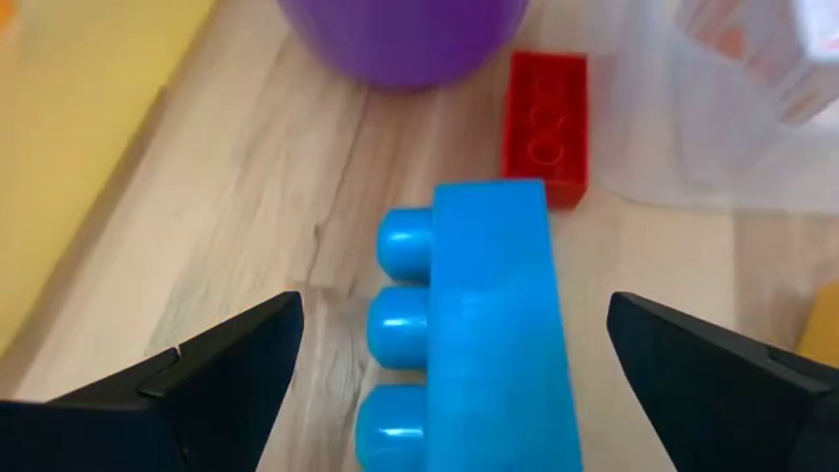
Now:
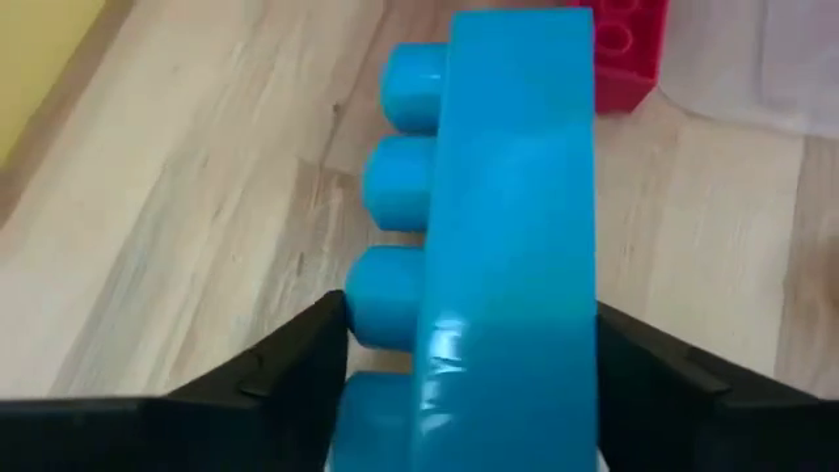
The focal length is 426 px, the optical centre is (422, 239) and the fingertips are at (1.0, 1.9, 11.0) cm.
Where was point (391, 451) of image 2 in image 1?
out of view
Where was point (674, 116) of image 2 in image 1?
[614, 203]
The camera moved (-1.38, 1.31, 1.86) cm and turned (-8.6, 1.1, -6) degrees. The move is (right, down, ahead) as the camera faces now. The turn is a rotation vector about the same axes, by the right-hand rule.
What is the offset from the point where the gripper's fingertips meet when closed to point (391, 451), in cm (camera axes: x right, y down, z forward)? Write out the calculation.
In image 1: out of view, so can't triangulate
Depth by eye ≈ 9.1 cm
Right of the camera = (x − centre x) × depth / focal length = (391 − 422) × 9.1 / 426 = -0.7 cm
Down from the camera = (y − centre y) × depth / focal length = (451 − 239) × 9.1 / 426 = 4.5 cm
Offset = (right, down, depth) − fingertips = (-0.7, 4.5, 9.1) − (1.0, 1.9, 11.0) = (-1.7, 2.6, -1.9) cm
Would the fingertips close on that exact spot? no
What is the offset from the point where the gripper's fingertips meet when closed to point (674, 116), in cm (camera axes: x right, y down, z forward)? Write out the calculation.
In image 1: (614, 203)
Lens distortion: small
Without the rotation = (614, 203) rotated by (8.6, -1.1, 6) degrees = (614, 158)
Parallax in x = 614 − 674 = -60 px
Pixels from centre = 614 − 422 = 192 px
Depth = (focal length × move right − pixels from centre × move ahead) / parallax = (426 × (-1.38) − 192 × 1.86) / (-60) = (-587.88 − 357.12) / (-60) = -945 / (-60) = 15.8 cm
Right of the camera ≈ 9.5 cm
Down from the camera ≈ -4.7 cm
Offset = (right, down, depth) − fingertips = (9.5, -4.7, 15.8) − (1.0, 1.9, 11.0) = (8.5, -6.6, 4.8) cm
Would the fingertips close on that exact spot? no
